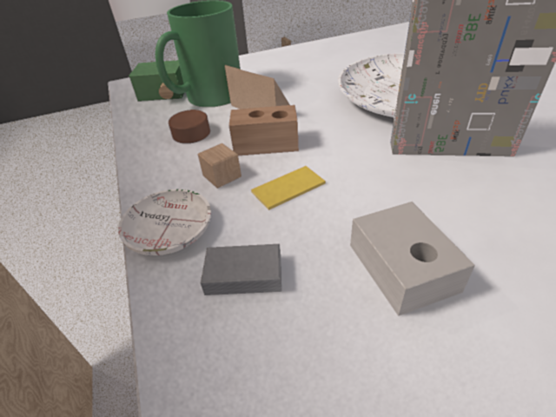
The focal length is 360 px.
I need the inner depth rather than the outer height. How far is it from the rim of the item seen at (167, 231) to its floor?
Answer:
About 1.1 centimetres
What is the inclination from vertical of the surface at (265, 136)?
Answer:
About 0 degrees
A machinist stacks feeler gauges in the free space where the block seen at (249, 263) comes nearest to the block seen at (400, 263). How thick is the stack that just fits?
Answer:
About 5.6 centimetres
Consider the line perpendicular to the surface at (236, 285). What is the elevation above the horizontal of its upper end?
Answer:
About 1 degree
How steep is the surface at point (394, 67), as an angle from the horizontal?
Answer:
About 25 degrees
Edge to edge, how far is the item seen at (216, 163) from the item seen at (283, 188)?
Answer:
About 2.6 centimetres
